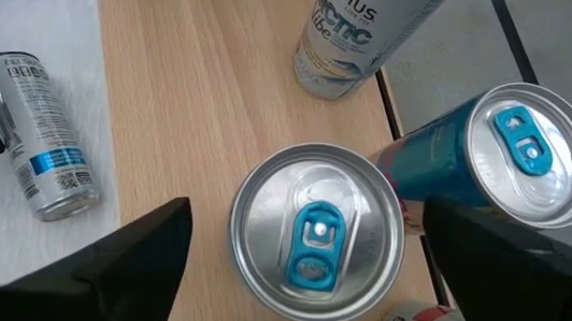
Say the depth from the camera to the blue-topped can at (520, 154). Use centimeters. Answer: 11.8
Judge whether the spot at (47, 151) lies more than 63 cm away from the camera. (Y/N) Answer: N
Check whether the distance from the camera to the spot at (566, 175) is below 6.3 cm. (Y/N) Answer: N
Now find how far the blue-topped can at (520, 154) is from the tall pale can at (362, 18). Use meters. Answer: 0.091
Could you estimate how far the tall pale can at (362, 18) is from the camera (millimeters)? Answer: 166
